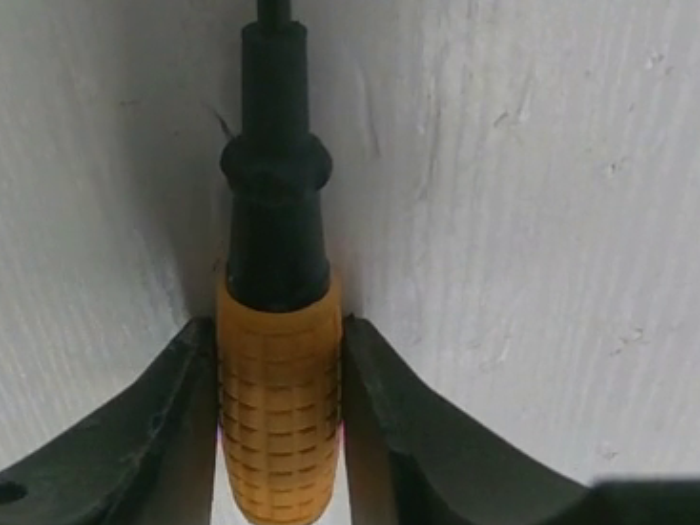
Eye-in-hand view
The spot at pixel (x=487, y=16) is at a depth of 11.4 centimetres.
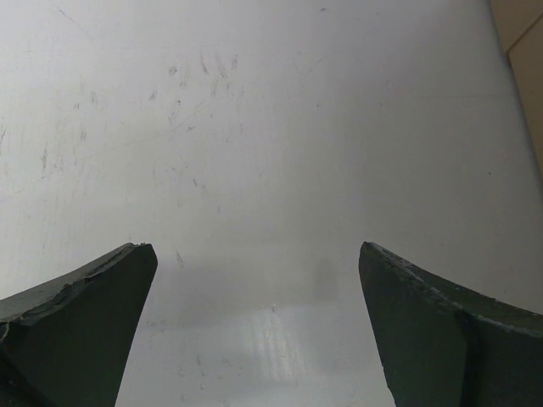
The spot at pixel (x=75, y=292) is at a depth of 9.2 centimetres.
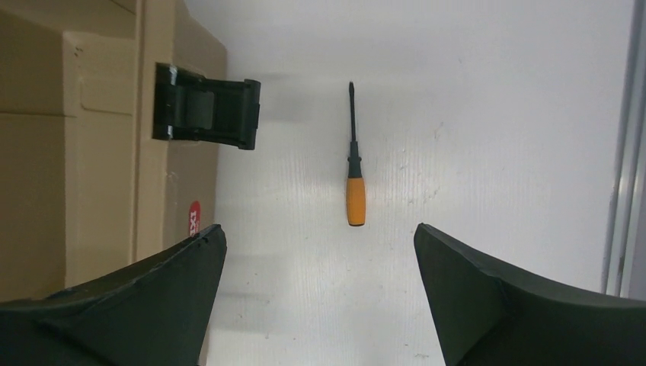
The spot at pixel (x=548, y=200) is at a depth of 36.8 centimetres.
